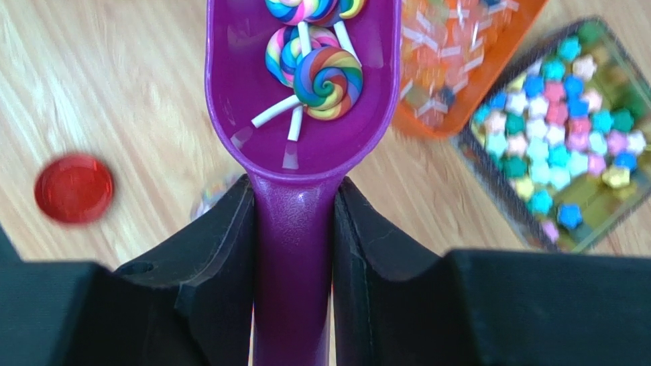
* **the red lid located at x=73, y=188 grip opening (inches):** 2.7
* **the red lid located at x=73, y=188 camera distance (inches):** 14.9
